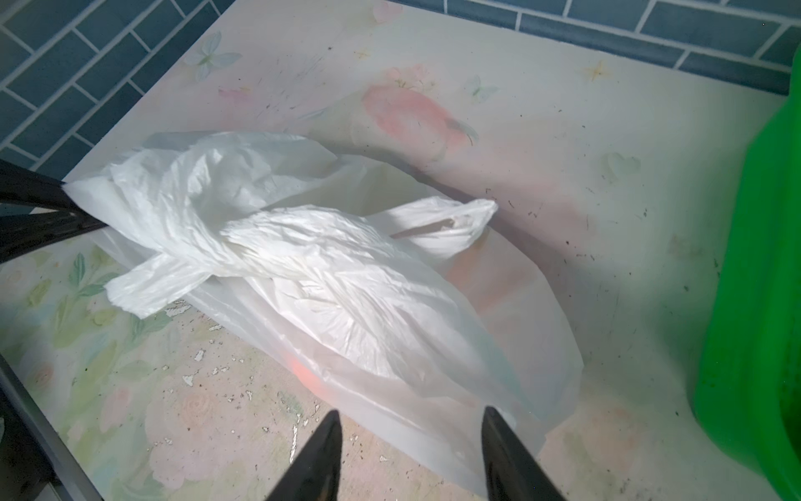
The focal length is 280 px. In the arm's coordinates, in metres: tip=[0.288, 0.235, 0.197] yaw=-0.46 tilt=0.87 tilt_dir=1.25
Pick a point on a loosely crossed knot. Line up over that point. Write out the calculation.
Loosely crossed knot: pixel (242, 256)
Where the gripper would land: (435, 399)
Gap right in the picture ≈ -0.091 m
Gap up in the picture ≈ 0.070 m
Picture right, in the arm's axes = (cos(yaw), sin(yaw)) = (cos(-0.46), sin(-0.46)) = (0.896, -0.444)
Picture up, in the arm's axes = (-sin(yaw), cos(yaw)) = (0.444, 0.896)
Move = gap right × picture right + gap up × picture up = -0.091 × (0.896, -0.444) + 0.070 × (0.444, 0.896) = (-0.050, 0.103) m
Goal = tip + move = (0.288, 0.235) + (-0.050, 0.103) = (0.238, 0.338) m
Length of the move = √((-0.050)² + 0.103²) = 0.114 m
Lined up before the move (within 0.02 m)? 0.114 ≥ 0.02, so no
